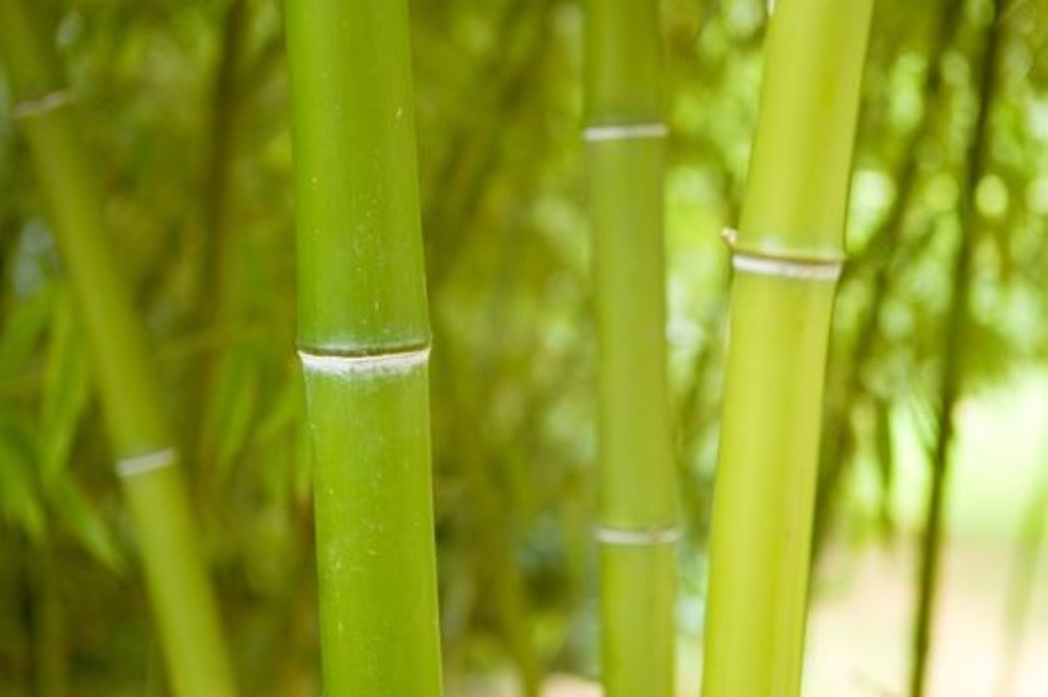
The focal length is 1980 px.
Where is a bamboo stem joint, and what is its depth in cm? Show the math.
Position in the image: (365, 361)
Opposite edges: (303, 363), (429, 359)
Size in pixels = sqrt((429 - 303)^2 + (363 - 359)^2) = 126 px
True size ≈ 5.3 cm
Distance from the camera = focal length * true size / size in pixels = 1980 * 5.3 / 126 = 83.3 cm
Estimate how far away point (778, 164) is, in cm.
83.3
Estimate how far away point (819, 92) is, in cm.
82.4
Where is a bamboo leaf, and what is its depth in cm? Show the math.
Position in the image: (60, 393)
Opposite edges: (48, 488), (66, 295)
Size in pixels = sqrt((66 - 48)^2 + (488 - 295)^2) = 194 px
True size ≈ 12.3 cm
Distance from the camera = focal length * true size / size in pixels = 1980 * 12.3 / 194 = 125.5 cm
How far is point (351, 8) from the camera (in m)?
0.81
